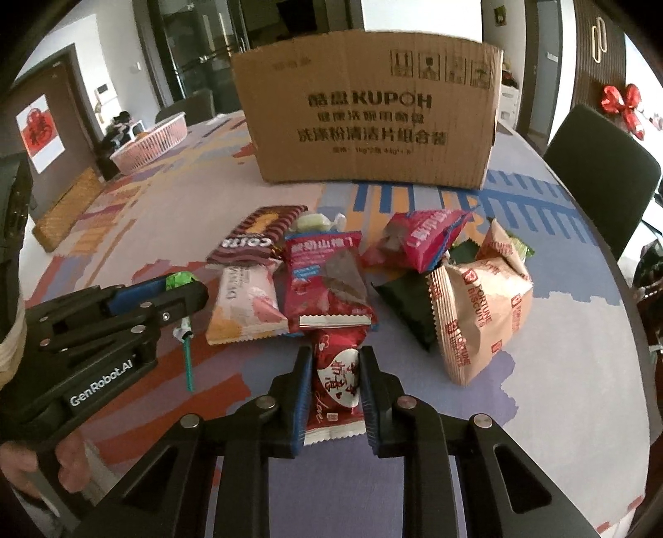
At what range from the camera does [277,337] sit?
0.496 ft

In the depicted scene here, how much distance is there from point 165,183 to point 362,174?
342 mm

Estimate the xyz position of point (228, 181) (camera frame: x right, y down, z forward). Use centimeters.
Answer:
(-13.7, -13.3, 28.9)

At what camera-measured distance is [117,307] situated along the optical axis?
0.114 m

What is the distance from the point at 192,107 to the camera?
2.177ft

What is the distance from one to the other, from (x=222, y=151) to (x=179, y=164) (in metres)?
0.105

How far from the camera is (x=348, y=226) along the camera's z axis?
0.672 ft

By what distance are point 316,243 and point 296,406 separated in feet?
0.393

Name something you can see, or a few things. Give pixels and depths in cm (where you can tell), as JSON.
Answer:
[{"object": "pale Denmark packet", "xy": [245, 302], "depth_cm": 13.6}, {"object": "dark chair", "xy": [601, 178]}]

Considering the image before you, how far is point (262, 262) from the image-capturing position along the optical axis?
0.149 m

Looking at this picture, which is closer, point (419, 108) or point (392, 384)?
point (392, 384)

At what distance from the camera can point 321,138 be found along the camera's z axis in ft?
0.671

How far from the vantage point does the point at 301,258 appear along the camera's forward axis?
16.4cm

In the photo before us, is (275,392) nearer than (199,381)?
Yes

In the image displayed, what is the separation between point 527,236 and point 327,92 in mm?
213

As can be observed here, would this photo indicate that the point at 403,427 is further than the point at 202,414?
No

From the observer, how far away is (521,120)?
2097 millimetres

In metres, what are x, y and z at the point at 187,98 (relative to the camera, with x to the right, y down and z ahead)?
(-0.563, -0.708, 0.652)
